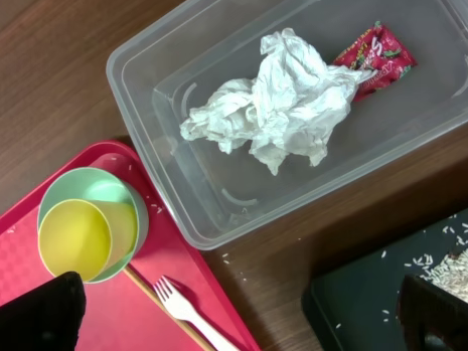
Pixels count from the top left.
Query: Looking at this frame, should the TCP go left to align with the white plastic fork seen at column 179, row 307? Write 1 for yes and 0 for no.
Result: 1
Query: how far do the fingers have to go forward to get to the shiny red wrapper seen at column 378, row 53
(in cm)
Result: Roughly 25.4cm.
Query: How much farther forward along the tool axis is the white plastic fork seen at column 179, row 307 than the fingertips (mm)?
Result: 188mm from the fingertips.
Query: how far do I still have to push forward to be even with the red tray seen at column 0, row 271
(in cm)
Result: That'd be 24.4cm.
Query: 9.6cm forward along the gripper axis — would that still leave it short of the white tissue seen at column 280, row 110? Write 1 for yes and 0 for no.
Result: 1
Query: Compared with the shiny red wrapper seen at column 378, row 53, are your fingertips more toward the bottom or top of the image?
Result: The fingertips are nearer the bottom of the image than the shiny red wrapper seen at column 378, row 53.
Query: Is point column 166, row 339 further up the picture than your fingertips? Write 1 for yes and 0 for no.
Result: 0.
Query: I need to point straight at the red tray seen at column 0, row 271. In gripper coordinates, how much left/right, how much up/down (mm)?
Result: You'd move 305mm left and 216mm down.
